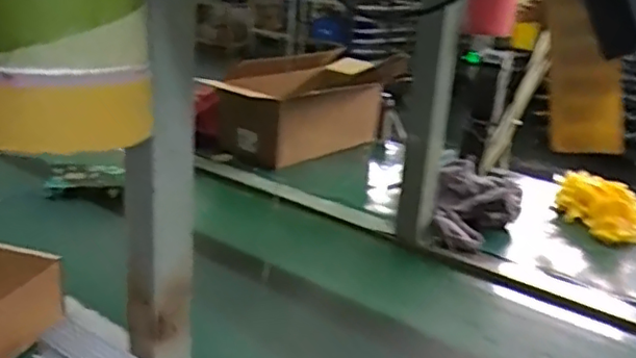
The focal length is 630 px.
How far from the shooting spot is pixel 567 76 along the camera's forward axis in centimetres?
32.2

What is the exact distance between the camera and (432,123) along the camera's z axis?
0.844m

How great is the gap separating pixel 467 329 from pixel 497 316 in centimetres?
4.7

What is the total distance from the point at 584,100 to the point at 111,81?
0.905 feet

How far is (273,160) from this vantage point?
46.17 inches

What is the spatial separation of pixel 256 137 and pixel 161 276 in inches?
25.94

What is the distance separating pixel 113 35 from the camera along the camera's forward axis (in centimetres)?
39.6

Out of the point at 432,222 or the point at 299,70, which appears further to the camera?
the point at 299,70

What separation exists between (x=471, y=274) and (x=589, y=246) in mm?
232

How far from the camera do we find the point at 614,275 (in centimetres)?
89.1

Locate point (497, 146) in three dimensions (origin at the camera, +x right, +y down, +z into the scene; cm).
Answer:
(35.2, -6.5, 122.6)

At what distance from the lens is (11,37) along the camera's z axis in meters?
0.373

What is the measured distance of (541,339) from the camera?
0.690m

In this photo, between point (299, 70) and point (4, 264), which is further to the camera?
point (299, 70)

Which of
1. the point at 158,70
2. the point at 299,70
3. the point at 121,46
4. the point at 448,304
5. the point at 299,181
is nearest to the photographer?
the point at 121,46

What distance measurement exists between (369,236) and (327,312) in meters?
0.230

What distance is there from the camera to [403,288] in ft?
2.622

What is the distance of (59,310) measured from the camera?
0.620 meters

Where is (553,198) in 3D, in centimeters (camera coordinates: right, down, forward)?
(39.9, 3.3, 105.6)

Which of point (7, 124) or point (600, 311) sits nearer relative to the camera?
point (7, 124)

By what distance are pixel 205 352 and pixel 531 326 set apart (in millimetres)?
372

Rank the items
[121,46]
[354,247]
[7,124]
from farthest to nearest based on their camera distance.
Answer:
1. [354,247]
2. [121,46]
3. [7,124]

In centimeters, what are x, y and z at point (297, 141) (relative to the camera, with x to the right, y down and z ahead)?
(-4.0, -7.3, 121.0)
